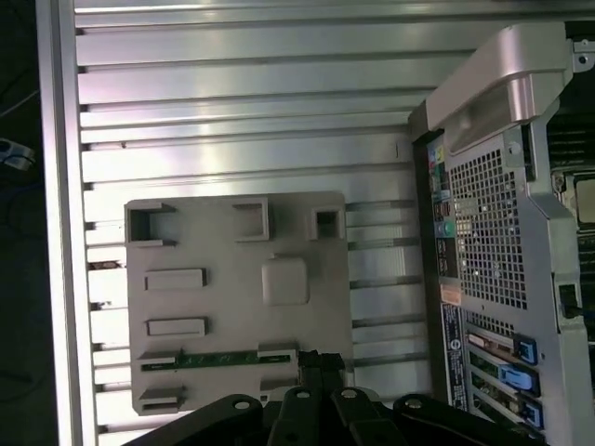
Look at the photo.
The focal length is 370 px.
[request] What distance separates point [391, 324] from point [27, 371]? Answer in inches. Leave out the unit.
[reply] 48.9
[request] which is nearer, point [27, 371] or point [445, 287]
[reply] point [445, 287]
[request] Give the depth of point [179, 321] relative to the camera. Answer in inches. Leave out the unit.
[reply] 13.7
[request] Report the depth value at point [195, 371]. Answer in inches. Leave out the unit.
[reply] 14.0
